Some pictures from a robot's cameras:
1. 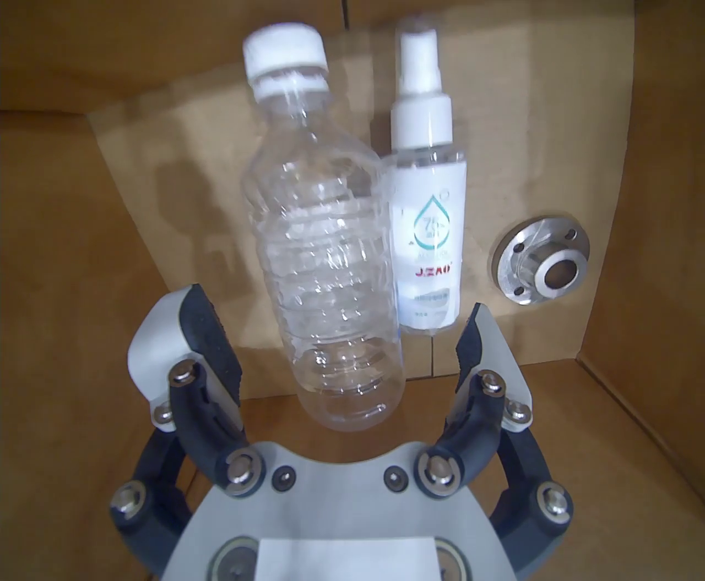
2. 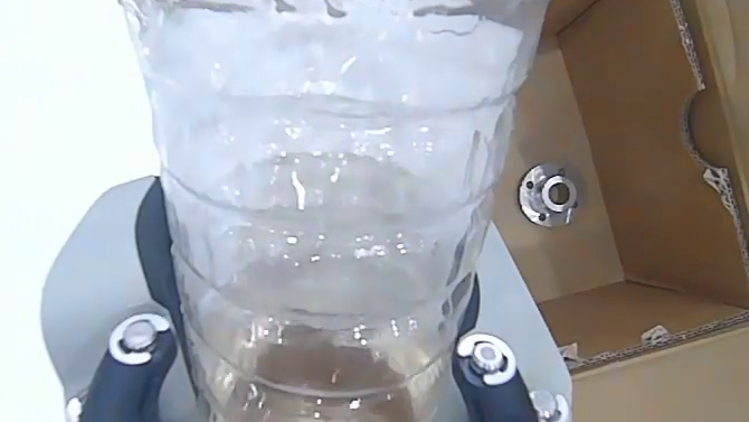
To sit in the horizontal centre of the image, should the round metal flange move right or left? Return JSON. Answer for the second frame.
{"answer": "left"}
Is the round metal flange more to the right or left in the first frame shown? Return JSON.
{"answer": "right"}
